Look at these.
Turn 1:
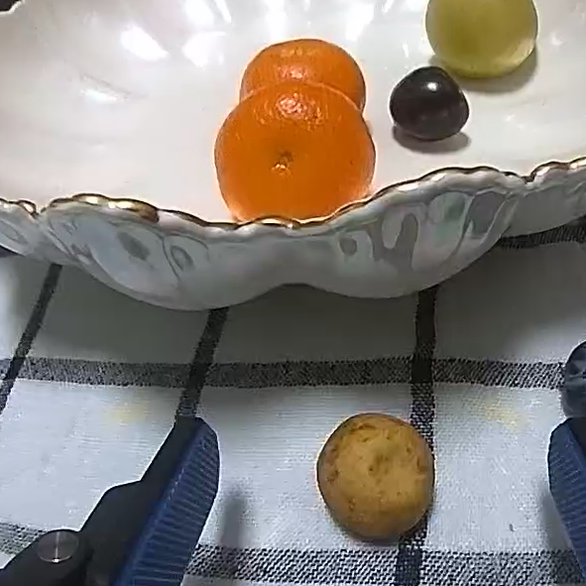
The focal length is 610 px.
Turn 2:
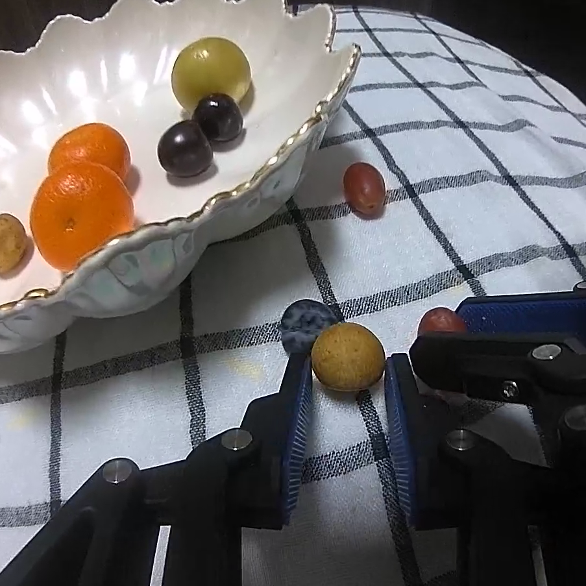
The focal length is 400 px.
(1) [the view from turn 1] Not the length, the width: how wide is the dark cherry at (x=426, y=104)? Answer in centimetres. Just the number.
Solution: 2.7
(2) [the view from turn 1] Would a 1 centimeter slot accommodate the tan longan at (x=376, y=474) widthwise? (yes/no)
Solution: No.
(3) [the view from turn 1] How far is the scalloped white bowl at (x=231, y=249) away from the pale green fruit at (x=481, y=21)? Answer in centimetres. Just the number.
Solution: 16.0
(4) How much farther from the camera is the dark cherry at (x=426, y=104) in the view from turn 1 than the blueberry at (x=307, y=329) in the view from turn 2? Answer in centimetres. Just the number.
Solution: 6.9
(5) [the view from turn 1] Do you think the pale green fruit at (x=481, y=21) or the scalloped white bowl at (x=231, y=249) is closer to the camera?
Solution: scalloped white bowl
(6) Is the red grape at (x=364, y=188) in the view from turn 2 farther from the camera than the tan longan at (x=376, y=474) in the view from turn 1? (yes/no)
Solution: Yes.
